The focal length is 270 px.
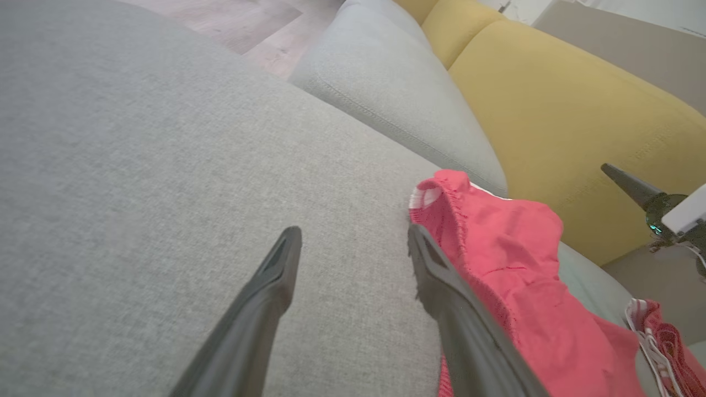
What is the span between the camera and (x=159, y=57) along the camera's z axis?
9.09 inches

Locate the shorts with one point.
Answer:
(507,259)

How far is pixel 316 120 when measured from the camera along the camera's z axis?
0.288 m

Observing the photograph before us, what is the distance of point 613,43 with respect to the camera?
95.0 centimetres

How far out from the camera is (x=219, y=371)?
5.4 cm

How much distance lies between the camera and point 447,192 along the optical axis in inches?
8.38

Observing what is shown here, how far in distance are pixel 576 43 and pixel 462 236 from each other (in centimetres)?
148.6

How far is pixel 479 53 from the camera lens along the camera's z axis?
1.170 metres

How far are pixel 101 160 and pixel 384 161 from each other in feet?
0.787

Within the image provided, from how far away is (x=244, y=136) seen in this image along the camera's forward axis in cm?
21.3

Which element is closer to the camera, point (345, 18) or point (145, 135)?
point (145, 135)

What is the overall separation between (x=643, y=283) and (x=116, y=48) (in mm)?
1030

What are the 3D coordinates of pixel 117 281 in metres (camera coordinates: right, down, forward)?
(-0.104, 0.031, 0.115)

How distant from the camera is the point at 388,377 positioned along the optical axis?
0.485ft

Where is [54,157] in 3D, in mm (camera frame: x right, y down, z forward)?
(-157, -28, 133)

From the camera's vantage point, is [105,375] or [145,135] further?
[145,135]

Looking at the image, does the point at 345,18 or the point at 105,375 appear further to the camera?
the point at 345,18

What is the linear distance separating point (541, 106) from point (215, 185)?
863 millimetres
